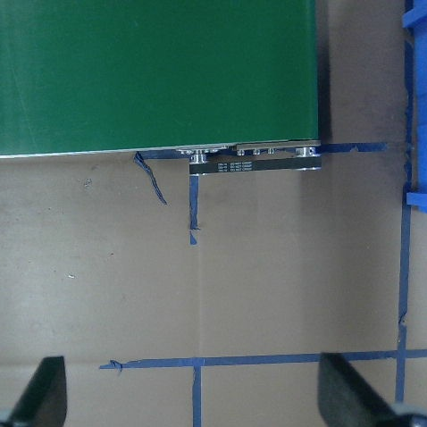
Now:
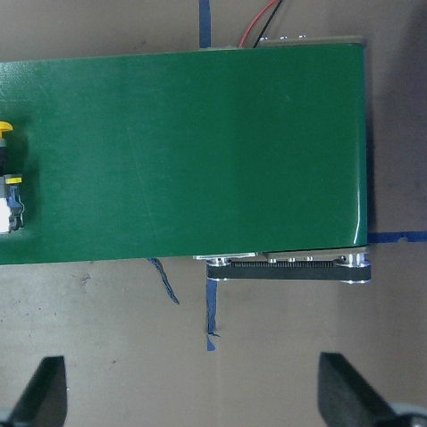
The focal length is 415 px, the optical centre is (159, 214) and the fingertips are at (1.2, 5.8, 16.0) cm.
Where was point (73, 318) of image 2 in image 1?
[77, 217]
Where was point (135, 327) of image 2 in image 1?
[129, 224]
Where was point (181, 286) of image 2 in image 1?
[168, 188]
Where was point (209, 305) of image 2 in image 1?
[192, 205]
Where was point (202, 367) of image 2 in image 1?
[186, 259]
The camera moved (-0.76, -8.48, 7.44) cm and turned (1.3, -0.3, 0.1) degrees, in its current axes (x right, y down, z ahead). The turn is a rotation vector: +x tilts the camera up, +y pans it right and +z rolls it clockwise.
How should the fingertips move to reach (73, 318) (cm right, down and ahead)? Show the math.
Match in image 1: (77, 217)
Lens distortion: small
Corrected for the turn = (77, 217) rotated by (-1.3, 0.3, -0.1) degrees = (79, 227)
Shift in y = 227 − 318 = -91 px
Pixels from centre = 227 − 214 = 13 px
Depth = (focal length × move down − pixels from centre × move ahead) ÷ shift = (415 × (-8.48) − 13 × 7.44) ÷ (-91) = (-3519.2 − 96.72) ÷ (-91) = -3615.92 ÷ (-91) = 39.7 cm
Right of the camera = (x − centre x) × depth ÷ focal length = (73 − 159) × 39.7 ÷ 415 = -8.2 cm
Down from the camera = (y − centre y) × depth ÷ focal length = (318 − 214) × 39.7 ÷ 415 = 9.9 cm
From the fingertips = (right, down, depth) − fingertips = (-8.2, 9.9, 39.7) − (1.2, 5.8, 16.0) = (-9.4, 4.1, 23.7) cm
If I closed now, would that point be between the fingertips? no
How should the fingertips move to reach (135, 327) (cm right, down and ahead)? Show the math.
Match in image 1: (129, 224)
Lens distortion: small
Corrected for the turn = (129, 224) rotated by (-1.3, 0.3, -0.1) degrees = (131, 233)
Shift in y = 233 − 327 = -94 px
Pixels from centre = 233 − 214 = 19 px
Depth = (focal length × move down − pixels from centre × move ahead) ÷ shift = (415 × (-8.48) − 19 × 7.44) ÷ (-94) = (-3519.2 − 141.36) ÷ (-94) = -3660.56 ÷ (-94) = 38.9 cm
Right of the camera = (x − centre x) × depth ÷ focal length = (135 − 159) × 38.9 ÷ 415 = -2.2 cm
Down from the camera = (y − centre y) × depth ÷ focal length = (327 − 214) × 38.9 ÷ 415 = 10.6 cm
From the fingertips = (right, down, depth) − fingertips = (-2.2, 10.6, 38.9) − (1.2, 5.8, 16.0) = (-3.4, 4.8, 22.9) cm
If I closed now, would that point be between the fingertips? no
